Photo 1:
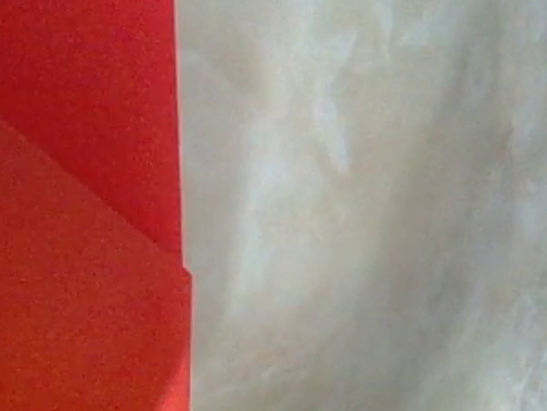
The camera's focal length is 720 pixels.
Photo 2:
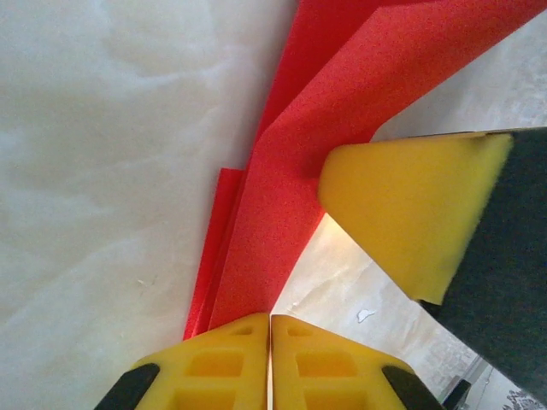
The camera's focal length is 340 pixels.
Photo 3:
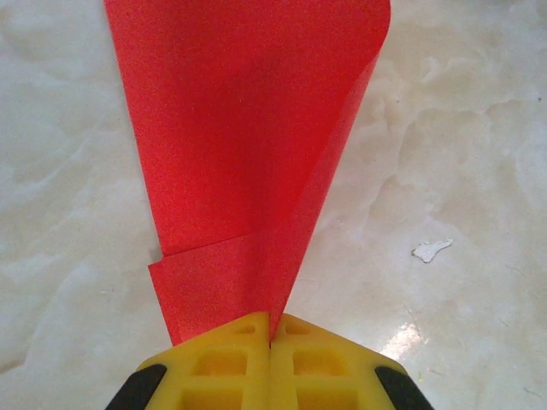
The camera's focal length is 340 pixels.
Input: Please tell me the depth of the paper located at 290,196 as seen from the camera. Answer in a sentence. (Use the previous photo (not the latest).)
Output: Seen from the camera, the paper located at 290,196 lies at a depth of 89 mm.
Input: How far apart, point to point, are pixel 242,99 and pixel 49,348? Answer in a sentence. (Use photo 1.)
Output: The distance separating pixel 242,99 and pixel 49,348 is roughly 47 mm.
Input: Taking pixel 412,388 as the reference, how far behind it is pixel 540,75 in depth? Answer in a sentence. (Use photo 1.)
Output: Along the viewing axis, pixel 540,75 lies beyond pixel 412,388 by 35 mm.
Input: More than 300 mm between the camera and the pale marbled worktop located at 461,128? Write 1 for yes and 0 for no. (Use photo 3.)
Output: 0
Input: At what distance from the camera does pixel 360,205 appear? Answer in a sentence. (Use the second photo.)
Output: By my estimate, pixel 360,205 is 75 mm from the camera.
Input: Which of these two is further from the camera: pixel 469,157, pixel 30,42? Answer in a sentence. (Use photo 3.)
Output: Comparing pixel 30,42 and pixel 469,157, the more distant object is pixel 469,157.
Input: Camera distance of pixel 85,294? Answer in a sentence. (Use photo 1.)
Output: The distance between the camera and pixel 85,294 comes out to 82 mm.
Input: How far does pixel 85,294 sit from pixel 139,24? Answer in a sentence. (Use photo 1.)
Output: The actual distance between pixel 139,24 and pixel 85,294 is close to 33 mm.
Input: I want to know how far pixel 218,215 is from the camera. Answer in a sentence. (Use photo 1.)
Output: Seen from the camera, pixel 218,215 lies at a depth of 107 mm.
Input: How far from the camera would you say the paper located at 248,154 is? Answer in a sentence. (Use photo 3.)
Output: The distance from the camera to the paper located at 248,154 is 116 mm.
